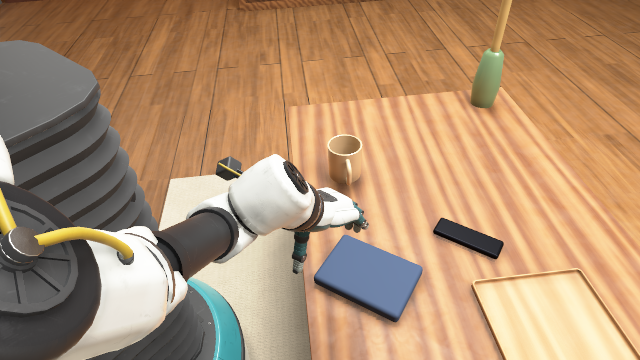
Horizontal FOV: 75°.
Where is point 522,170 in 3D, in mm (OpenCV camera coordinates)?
(511, -24, 1059)

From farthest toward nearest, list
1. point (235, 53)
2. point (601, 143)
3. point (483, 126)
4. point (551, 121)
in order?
point (235, 53), point (551, 121), point (601, 143), point (483, 126)

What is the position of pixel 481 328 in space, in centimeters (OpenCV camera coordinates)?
(28.9, 26.6, 75.0)

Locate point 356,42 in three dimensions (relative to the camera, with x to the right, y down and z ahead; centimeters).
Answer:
(24.0, -90.5, 276.1)

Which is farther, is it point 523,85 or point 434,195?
point 523,85

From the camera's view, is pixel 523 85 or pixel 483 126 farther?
pixel 523 85

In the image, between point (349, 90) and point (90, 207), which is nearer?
point (90, 207)

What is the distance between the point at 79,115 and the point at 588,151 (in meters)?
1.973

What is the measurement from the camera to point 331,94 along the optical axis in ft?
7.487

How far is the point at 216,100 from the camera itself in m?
2.284

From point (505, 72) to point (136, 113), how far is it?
2.047m

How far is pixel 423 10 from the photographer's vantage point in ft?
10.264

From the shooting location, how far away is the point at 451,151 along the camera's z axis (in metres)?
1.128

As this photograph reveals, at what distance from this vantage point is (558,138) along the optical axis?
6.274 feet

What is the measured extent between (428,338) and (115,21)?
338.5cm

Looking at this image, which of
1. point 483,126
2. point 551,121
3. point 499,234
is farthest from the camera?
point 551,121

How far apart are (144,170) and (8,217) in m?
1.800

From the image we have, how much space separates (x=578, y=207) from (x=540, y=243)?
160mm

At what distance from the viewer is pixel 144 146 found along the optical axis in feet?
6.549

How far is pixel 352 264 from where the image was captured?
83.4cm

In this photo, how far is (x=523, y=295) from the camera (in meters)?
0.791

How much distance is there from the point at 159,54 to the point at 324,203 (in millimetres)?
2580

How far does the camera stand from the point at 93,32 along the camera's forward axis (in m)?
3.071
